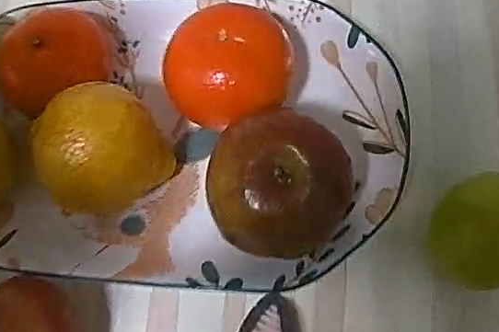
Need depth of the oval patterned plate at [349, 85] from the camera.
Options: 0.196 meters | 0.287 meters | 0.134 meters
0.287 meters
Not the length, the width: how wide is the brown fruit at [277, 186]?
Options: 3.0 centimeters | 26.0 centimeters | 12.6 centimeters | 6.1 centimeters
6.1 centimeters
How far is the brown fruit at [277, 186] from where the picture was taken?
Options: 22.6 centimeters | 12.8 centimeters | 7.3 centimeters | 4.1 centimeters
22.6 centimeters
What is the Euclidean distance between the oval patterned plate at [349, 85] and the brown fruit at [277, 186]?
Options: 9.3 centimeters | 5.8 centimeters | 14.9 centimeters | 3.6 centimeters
9.3 centimeters
